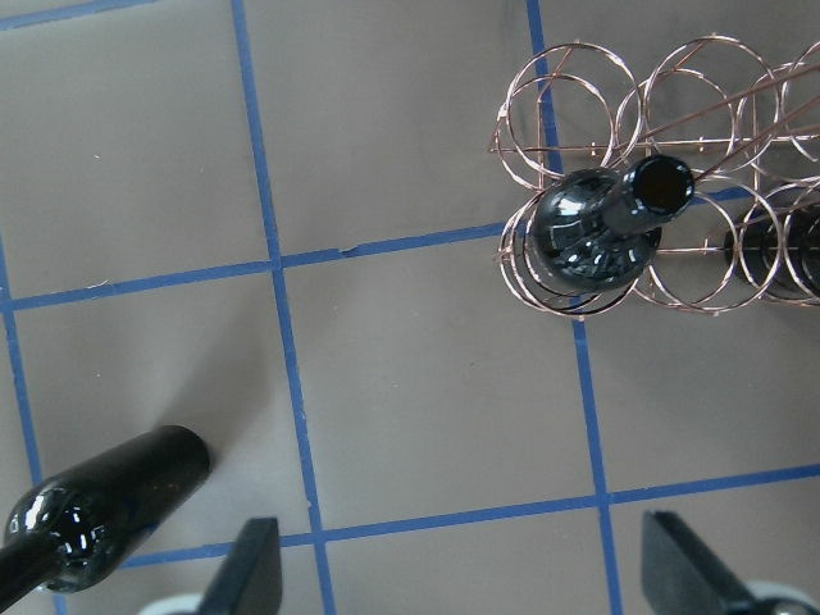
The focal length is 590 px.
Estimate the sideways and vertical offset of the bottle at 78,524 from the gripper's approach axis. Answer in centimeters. Left: 21.1 cm, then down: 8.8 cm
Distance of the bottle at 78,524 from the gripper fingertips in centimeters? Approx. 29.4 cm
